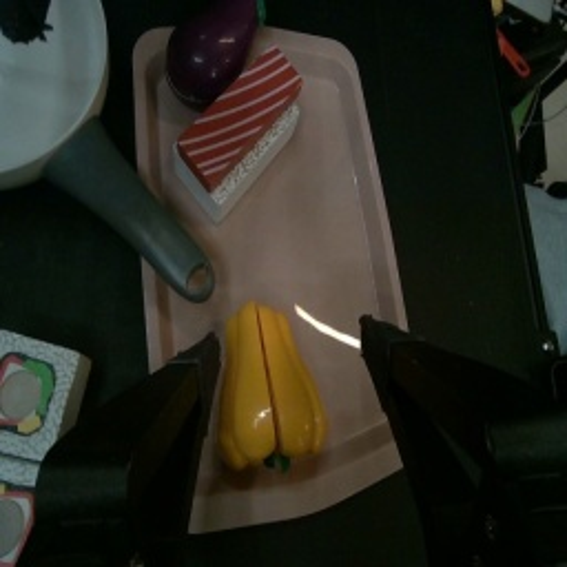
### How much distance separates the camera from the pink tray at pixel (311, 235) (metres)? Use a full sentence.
In camera coordinates, the pink tray at pixel (311, 235) has a depth of 0.240m.

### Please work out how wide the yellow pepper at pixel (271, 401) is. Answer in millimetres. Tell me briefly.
The yellow pepper at pixel (271, 401) is roughly 45mm across.

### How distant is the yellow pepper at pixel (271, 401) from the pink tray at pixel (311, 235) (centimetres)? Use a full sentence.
A straight line from the pink tray at pixel (311, 235) to the yellow pepper at pixel (271, 401) would be 10.4cm long.

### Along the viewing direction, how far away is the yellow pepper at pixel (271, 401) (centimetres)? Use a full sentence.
The camera sees the yellow pepper at pixel (271, 401) at a depth of 16.5cm.

